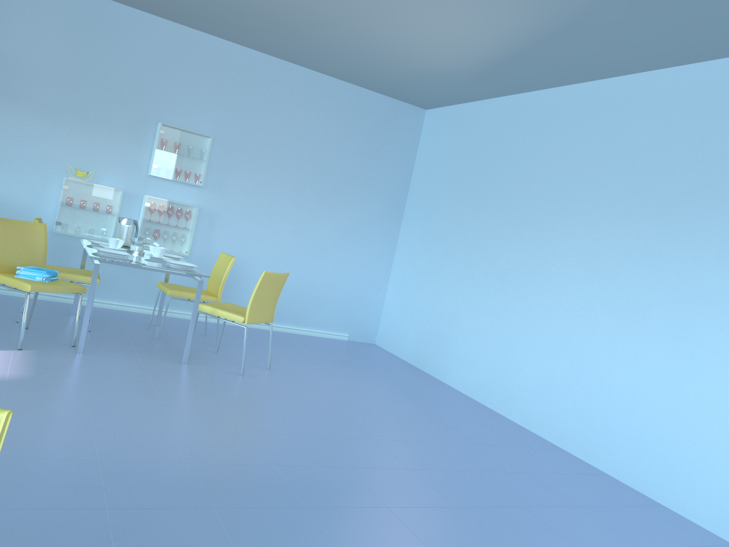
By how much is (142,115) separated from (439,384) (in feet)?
11.1

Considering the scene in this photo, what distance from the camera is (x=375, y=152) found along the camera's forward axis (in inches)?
250

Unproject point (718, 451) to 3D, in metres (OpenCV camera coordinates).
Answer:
(1.74, 0.87, 3.10)

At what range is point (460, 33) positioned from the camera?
4.17 m

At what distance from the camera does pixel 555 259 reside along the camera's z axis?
4.39 metres

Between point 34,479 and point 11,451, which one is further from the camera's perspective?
point 11,451

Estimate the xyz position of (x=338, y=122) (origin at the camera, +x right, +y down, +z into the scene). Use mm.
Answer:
(-252, -1470, 6133)

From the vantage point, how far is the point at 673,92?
390 cm

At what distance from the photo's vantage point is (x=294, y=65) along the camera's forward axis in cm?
586

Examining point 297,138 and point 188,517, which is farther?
point 297,138

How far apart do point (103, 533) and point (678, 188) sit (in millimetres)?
3393

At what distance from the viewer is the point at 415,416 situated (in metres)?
4.04

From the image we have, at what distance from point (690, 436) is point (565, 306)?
47.2 inches

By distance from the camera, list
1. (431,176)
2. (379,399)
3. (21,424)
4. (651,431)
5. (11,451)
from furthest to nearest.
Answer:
(431,176), (379,399), (651,431), (21,424), (11,451)

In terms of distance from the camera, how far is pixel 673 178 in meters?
3.71

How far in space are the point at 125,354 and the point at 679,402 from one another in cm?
326

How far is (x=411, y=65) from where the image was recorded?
5134 mm

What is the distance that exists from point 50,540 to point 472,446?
241 cm

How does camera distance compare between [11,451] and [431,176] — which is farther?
[431,176]

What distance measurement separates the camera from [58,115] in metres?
5.06

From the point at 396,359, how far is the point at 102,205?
2927 millimetres

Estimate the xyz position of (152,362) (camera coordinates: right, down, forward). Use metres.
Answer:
(-1.33, 0.56, 3.95)

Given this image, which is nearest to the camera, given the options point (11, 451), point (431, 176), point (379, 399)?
point (11, 451)
